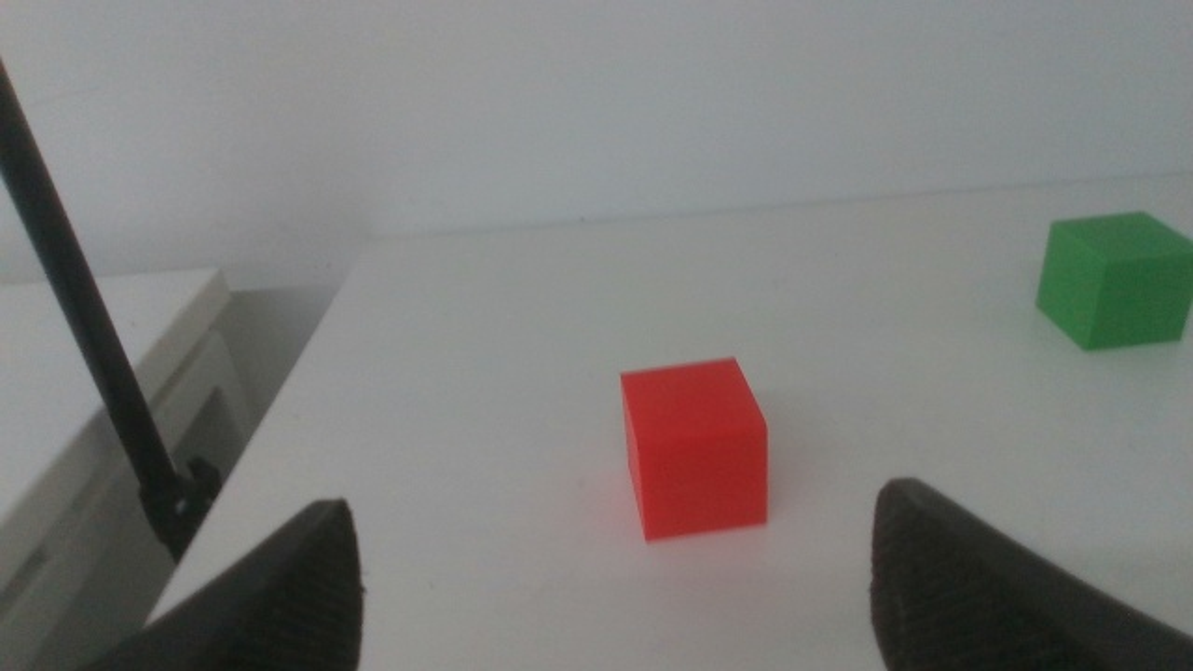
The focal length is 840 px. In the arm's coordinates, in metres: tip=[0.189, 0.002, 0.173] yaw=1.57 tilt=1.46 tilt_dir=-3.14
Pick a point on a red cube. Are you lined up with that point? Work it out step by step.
Red cube: pixel (694, 448)
Where the gripper would land if lowered straight down: below the picture
Gap right in the picture ~ 0.024 m
Gap up in the picture ~ 0.174 m
Picture right, in the arm's axes = (cos(yaw), sin(yaw)) = (cos(1.57), sin(1.57)) = (0.001, 1.000)
Picture up, in the arm's axes = (-sin(yaw), cos(yaw)) = (-1.000, 0.001)
Move = gap right * picture right + gap up * picture up = 0.024 * (0.001, 1.000) + 0.174 * (-1.000, 0.001) = (-0.174, 0.024) m
Goal = tip + move = (0.189, 0.002) + (-0.174, 0.024) = (0.015, 0.026) m
Distance to move = sqrt((-0.174)**2 + 0.024**2) = 0.176 m
Lined up (within 0.02 m)? 0.176 >= 0.02, so no
